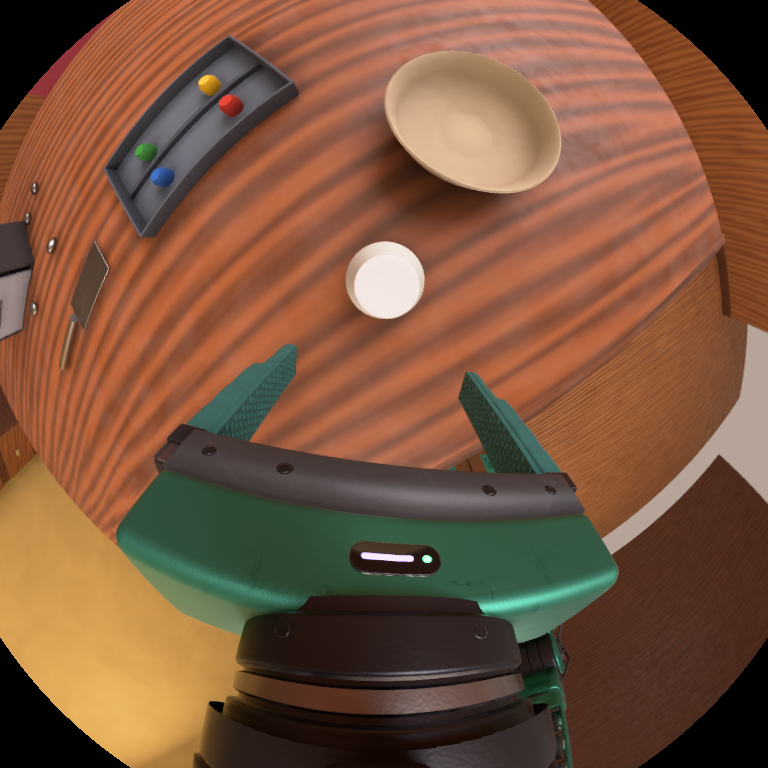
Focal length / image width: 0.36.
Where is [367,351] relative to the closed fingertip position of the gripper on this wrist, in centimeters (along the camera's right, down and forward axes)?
(-1.1, -1.9, 2.4)

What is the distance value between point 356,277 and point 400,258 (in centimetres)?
2.3

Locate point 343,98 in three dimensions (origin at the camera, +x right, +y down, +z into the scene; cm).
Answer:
(-3.3, -23.5, 13.9)

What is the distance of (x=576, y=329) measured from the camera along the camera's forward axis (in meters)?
0.223

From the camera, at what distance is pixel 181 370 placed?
0.236 metres

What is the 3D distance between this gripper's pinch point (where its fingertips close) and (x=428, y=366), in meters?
0.052

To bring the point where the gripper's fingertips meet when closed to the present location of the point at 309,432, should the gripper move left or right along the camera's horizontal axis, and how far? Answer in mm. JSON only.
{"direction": "left", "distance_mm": 71}

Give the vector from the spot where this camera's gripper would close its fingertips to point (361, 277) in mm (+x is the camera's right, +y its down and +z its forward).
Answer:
(-8, -41, -84)

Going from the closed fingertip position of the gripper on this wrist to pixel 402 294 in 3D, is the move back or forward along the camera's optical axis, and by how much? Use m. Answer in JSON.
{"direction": "back", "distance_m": 0.081}

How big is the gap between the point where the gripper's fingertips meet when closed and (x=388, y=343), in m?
0.034

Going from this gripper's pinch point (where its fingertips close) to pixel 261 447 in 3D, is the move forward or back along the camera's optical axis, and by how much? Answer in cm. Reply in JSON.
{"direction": "back", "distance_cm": 13.3}

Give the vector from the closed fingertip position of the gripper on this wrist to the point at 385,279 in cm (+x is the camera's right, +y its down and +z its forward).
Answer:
(0.3, -4.0, -8.4)

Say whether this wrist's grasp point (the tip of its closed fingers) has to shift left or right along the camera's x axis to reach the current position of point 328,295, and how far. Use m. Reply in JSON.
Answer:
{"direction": "left", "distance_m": 0.042}

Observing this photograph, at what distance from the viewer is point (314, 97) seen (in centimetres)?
13.7

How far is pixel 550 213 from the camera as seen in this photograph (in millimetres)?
180

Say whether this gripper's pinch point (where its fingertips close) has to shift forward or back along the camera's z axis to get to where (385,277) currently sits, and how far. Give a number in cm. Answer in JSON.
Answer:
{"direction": "back", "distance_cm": 8.4}

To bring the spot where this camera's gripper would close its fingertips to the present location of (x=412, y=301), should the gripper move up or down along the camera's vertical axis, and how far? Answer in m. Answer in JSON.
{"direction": "up", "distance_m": 0.031}

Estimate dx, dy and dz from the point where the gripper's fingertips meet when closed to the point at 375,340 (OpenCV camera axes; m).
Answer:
(-0.004, -0.027, 0.021)

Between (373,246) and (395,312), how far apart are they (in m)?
0.065
